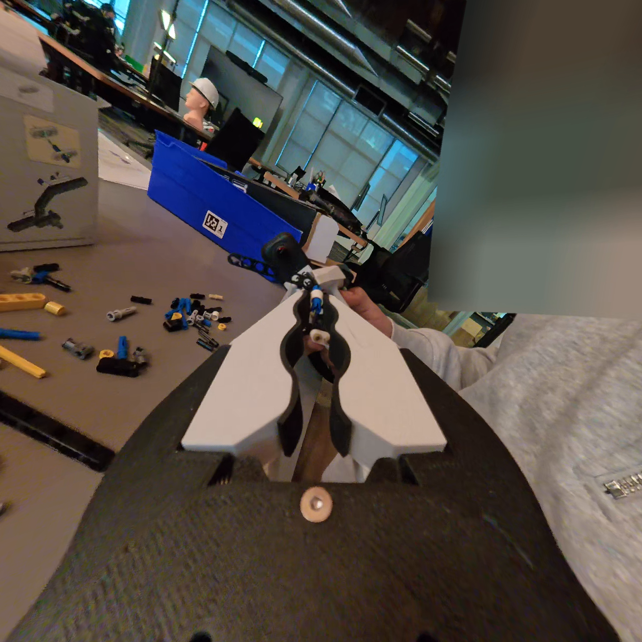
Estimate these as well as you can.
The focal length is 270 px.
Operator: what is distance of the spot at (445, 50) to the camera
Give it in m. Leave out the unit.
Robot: 3.262
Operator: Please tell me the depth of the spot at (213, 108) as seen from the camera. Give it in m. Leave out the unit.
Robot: 2.501
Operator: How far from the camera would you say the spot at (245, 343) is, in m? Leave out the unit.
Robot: 0.097
